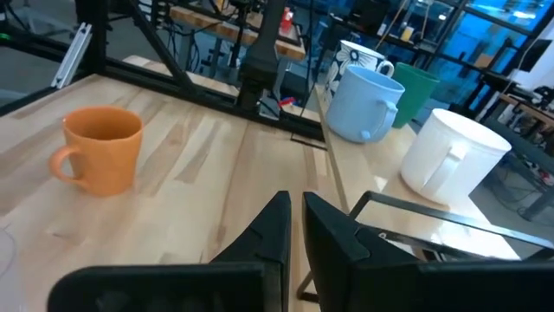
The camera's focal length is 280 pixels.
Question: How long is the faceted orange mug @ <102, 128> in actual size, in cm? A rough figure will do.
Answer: 11 cm.

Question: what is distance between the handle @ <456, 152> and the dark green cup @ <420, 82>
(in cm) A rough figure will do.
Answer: 23 cm.

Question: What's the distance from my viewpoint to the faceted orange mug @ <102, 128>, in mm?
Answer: 379 mm.

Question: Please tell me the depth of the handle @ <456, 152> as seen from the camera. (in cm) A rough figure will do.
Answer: 28 cm.

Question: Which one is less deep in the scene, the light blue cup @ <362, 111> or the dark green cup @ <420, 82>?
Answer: The light blue cup.

